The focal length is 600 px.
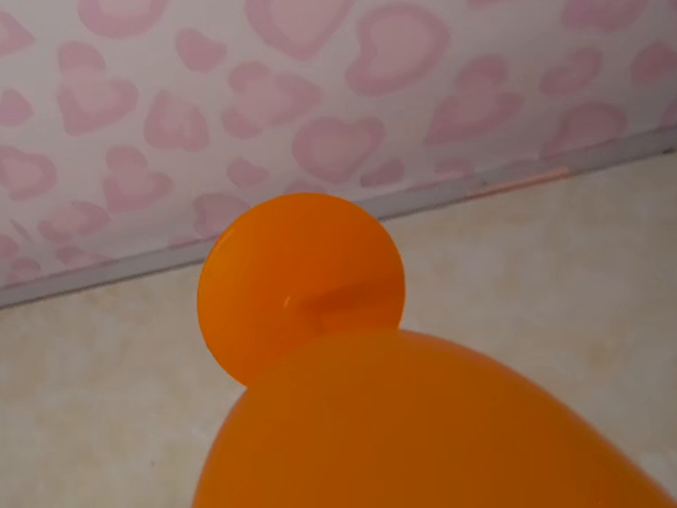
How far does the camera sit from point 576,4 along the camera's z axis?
45.3 centimetres

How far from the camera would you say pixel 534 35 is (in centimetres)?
46.5

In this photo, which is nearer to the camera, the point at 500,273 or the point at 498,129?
the point at 500,273

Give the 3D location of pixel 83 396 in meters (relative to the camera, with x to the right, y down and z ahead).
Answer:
(-0.226, 0.119, 0.490)

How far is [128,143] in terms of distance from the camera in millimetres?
468

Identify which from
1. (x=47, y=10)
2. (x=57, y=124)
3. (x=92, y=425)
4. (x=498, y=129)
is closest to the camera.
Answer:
(x=47, y=10)

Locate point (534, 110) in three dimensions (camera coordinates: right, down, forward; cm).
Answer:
(13.9, -10.2, 52.2)

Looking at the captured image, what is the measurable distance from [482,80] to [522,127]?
6.7 centimetres

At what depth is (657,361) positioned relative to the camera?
1.487 ft

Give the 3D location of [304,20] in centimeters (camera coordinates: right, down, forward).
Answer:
(-2.7, -14.7, 41.8)

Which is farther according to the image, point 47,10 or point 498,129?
point 498,129

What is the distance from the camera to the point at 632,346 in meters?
0.46

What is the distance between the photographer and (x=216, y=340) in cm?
17.2

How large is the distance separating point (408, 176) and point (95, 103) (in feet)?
0.90

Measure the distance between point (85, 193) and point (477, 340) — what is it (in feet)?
1.11

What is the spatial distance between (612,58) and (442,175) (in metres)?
0.14

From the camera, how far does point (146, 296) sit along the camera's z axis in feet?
1.75

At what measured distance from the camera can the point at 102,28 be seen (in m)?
0.39

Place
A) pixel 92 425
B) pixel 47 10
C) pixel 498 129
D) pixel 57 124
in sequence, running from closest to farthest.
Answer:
pixel 47 10, pixel 57 124, pixel 92 425, pixel 498 129

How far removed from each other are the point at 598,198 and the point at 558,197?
1.00 inches

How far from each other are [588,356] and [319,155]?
235 mm

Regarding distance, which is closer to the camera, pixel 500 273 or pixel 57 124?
pixel 57 124

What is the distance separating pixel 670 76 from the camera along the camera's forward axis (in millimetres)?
519
